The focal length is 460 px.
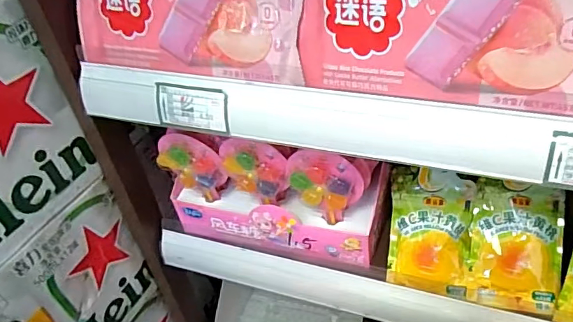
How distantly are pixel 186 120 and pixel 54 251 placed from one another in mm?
188

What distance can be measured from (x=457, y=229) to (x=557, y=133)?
0.171 meters

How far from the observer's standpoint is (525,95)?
258 millimetres

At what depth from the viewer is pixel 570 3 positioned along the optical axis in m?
0.250

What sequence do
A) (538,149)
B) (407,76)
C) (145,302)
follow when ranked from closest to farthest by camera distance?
(538,149)
(407,76)
(145,302)

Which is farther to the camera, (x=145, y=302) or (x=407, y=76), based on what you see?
(x=145, y=302)

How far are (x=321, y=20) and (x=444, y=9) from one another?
0.080 meters

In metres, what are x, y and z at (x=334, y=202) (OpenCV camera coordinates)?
(0.044, 0.037, 0.406)

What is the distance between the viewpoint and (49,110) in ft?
1.405

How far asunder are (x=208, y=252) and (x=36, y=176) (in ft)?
0.593

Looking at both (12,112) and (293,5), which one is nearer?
(293,5)

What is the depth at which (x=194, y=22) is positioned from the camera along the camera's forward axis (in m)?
0.350

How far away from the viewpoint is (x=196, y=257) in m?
0.524

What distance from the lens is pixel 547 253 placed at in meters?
0.378

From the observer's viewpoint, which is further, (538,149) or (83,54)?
(83,54)

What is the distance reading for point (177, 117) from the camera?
0.379 meters

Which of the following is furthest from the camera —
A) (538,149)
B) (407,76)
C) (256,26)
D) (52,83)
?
(52,83)

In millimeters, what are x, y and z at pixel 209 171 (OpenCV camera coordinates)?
(-69, 10, 443)

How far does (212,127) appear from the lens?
1.192 feet

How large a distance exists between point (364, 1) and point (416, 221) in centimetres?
21.8

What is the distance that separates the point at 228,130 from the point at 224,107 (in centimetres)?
1.8

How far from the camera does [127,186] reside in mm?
485

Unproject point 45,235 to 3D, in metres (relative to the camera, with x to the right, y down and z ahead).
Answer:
(-0.210, 0.067, 0.437)
